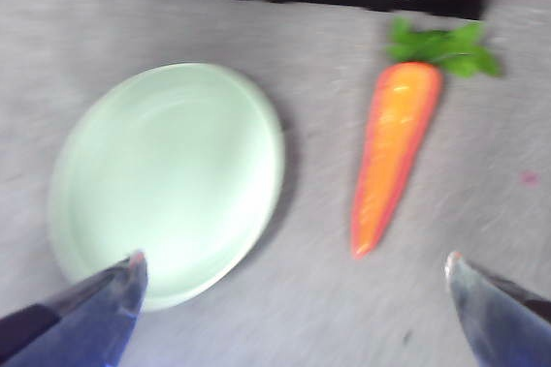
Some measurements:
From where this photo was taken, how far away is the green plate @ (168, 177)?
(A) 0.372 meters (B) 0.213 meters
(A) 0.372 meters

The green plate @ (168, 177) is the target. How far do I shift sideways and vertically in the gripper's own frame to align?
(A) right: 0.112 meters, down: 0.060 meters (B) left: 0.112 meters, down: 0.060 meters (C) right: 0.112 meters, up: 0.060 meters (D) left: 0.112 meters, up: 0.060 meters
(B) left: 0.112 meters, down: 0.060 meters

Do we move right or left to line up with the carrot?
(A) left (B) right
(B) right

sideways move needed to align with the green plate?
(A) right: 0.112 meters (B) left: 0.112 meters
(B) left: 0.112 meters

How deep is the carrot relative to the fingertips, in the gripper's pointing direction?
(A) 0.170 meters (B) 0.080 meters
(A) 0.170 meters

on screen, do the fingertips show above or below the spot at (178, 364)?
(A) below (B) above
(B) above

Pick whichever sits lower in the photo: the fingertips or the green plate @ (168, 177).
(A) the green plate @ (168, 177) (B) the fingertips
(B) the fingertips

